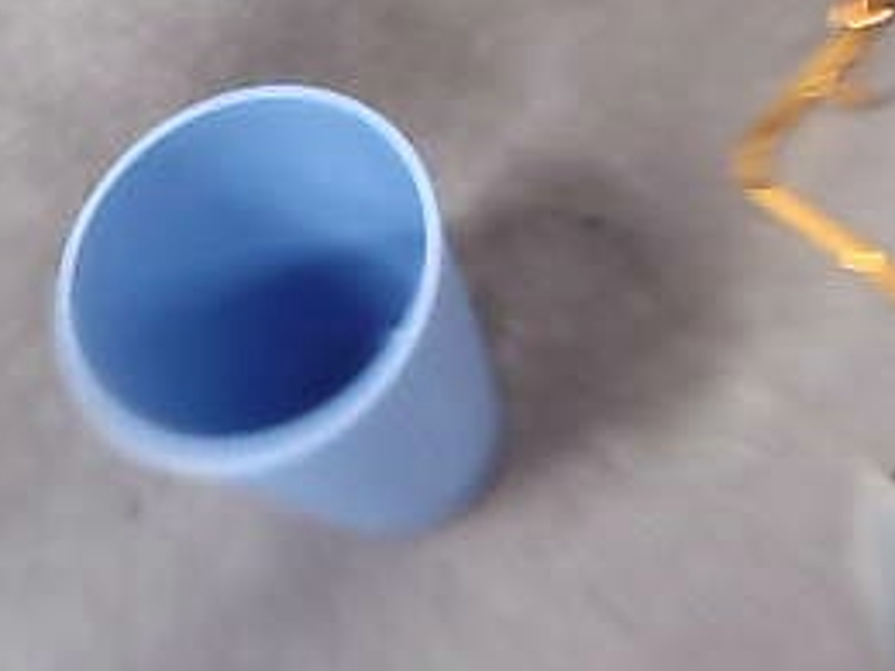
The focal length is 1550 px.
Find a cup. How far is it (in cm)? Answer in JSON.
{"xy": [263, 311], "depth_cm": 37.9}
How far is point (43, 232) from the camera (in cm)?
44.7
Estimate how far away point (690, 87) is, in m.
0.405
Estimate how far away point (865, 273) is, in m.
0.369
